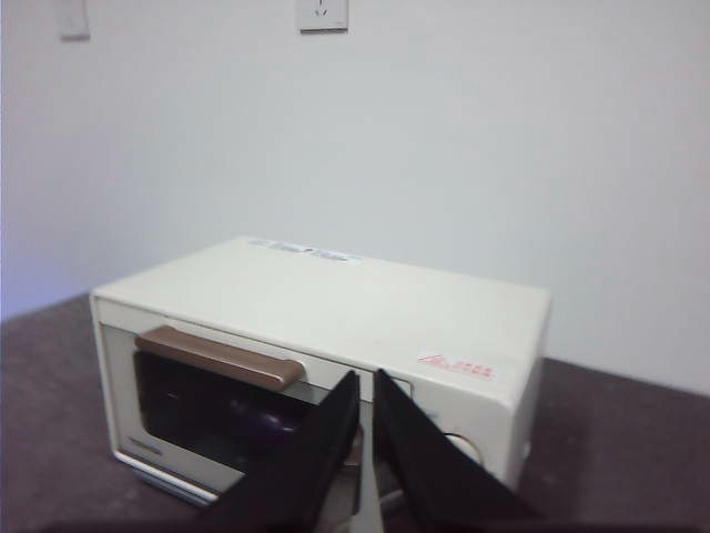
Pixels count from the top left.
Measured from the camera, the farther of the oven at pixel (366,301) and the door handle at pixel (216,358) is the oven.
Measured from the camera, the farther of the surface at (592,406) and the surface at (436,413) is the surface at (592,406).
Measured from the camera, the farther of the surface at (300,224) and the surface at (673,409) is the surface at (300,224).
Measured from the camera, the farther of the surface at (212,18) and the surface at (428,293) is the surface at (212,18).
